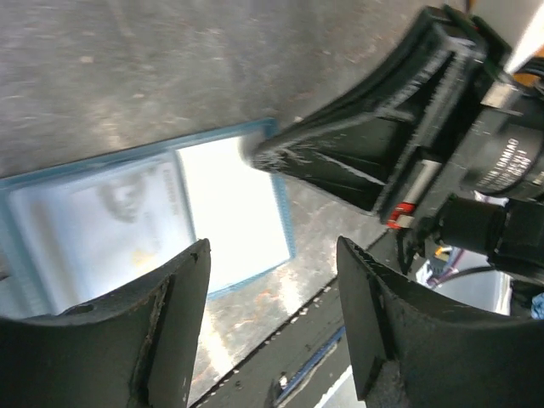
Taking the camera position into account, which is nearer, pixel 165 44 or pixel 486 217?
pixel 165 44

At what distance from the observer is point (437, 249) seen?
1.443 feet

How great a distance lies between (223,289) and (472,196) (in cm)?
38.6

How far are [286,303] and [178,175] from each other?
0.144 metres

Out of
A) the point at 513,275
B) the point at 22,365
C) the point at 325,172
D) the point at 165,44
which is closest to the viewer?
the point at 22,365

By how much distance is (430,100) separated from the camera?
0.480 ft

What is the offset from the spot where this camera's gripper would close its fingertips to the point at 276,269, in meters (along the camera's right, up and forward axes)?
(0.002, -0.030, 0.107)

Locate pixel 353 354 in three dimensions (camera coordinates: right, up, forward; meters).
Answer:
(0.027, -0.054, 0.119)

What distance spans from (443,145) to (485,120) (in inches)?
0.95

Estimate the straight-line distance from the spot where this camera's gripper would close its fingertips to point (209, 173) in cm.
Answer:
7.4

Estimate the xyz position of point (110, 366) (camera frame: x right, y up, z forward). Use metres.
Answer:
(-0.031, -0.030, 0.060)

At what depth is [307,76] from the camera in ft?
0.774

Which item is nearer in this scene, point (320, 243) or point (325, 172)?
point (325, 172)

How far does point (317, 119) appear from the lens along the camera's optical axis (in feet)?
0.614

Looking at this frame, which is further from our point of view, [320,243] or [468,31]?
[320,243]

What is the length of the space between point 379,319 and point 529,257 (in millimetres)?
323

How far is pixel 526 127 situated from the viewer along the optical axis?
15.5cm

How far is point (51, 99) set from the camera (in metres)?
0.141

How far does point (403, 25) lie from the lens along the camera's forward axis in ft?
0.984

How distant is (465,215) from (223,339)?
0.307 meters

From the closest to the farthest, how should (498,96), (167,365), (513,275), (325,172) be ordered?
1. (167,365)
2. (498,96)
3. (325,172)
4. (513,275)

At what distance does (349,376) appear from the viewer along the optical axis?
0.361 meters

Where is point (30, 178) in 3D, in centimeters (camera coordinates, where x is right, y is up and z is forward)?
(-10.7, 1.1, 14.2)

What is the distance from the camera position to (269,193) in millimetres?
234

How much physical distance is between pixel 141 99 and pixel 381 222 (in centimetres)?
14.5

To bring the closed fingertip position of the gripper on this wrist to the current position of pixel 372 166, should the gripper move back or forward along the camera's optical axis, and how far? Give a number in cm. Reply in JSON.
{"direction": "forward", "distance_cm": 3.7}

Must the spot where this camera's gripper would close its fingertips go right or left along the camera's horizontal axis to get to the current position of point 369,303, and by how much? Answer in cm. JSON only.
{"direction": "right", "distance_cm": 2.9}
